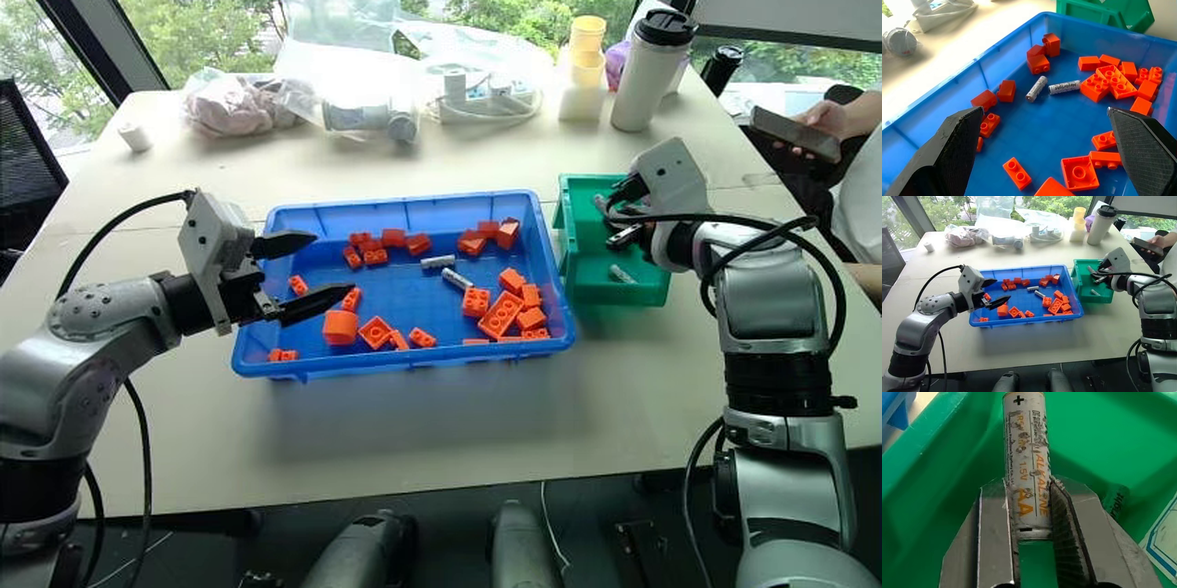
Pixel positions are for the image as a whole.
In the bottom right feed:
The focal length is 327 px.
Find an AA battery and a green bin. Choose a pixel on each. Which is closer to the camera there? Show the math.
AA battery: at (1028, 460), depth: about 10.3 cm
Green bin: at (912, 544), depth: about 18.0 cm
Comparison: 10.3 < 18.0
Answer: AA battery
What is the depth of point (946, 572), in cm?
6.3
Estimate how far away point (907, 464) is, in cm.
12.0
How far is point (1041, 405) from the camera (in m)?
0.115
